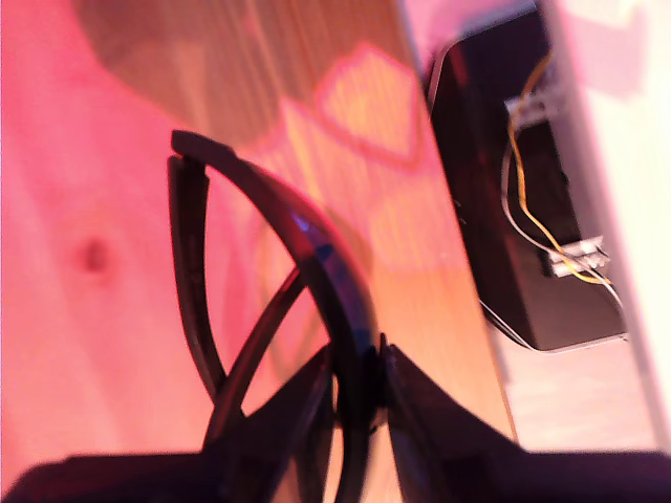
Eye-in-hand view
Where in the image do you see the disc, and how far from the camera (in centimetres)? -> I don't see a disc.
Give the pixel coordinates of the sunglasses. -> (x=316, y=263)
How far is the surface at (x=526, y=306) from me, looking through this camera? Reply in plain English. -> Close to 77.5 centimeters.
